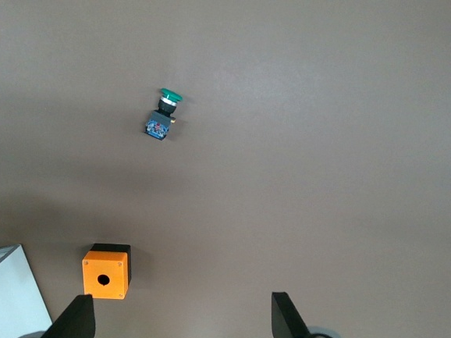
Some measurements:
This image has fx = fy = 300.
<question>Before the grasp: does the orange box fit within a 15 centimeters grip aperture? Return a boolean.</question>
<answer>True</answer>
<question>What's the distance to the green cap from the camera position in centimeters? A rough figure will do.</question>
<answer>48 centimeters</answer>
